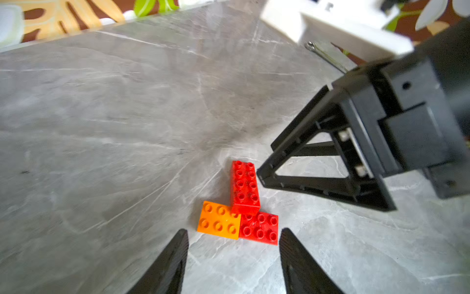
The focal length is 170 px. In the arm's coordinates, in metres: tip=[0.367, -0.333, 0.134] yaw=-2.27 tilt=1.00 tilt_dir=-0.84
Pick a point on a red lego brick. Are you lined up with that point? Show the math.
Red lego brick: pixel (245, 204)
Spot straight below the gripper: (213, 242)
Error right in the picture ≈ 0.031 m
Error up in the picture ≈ 0.034 m
Picture right, in the arm's axes = (cos(yaw), sin(yaw)) = (cos(-2.27), sin(-2.27)) = (-0.644, -0.765)
Picture up, in the arm's axes = (-sin(yaw), cos(yaw)) = (0.765, -0.644)
Move = error right × picture right + error up × picture up = 0.031 × (-0.644, -0.765) + 0.034 × (0.765, -0.644) = (0.006, -0.046) m
Target = tip + move = (0.367, -0.333) + (0.006, -0.046) = (0.373, -0.379) m
Distance to move = √(0.006² + (-0.046)²) = 0.046 m
Lined up (within 0.02 m)? 0.046 ≥ 0.02, so no
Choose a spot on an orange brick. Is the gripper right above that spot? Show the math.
Orange brick: pixel (219, 223)
Spot straight below the gripper: (213, 242)
Error right in the picture ≈ 0.004 m
Error up in the picture ≈ 0.017 m
Picture right, in the arm's axes = (cos(yaw), sin(yaw)) = (cos(-2.27), sin(-2.27)) = (-0.644, -0.765)
Picture up, in the arm's axes = (-sin(yaw), cos(yaw)) = (0.765, -0.644)
Move = error right × picture right + error up × picture up = 0.004 × (-0.644, -0.765) + 0.017 × (0.765, -0.644) = (0.010, -0.014) m
Target = tip + move = (0.367, -0.333) + (0.010, -0.014) = (0.377, -0.347) m
Distance to move = √(0.010² + (-0.014)²) = 0.017 m
Lined up (within 0.02 m)? 0.017 < 0.02, so yes
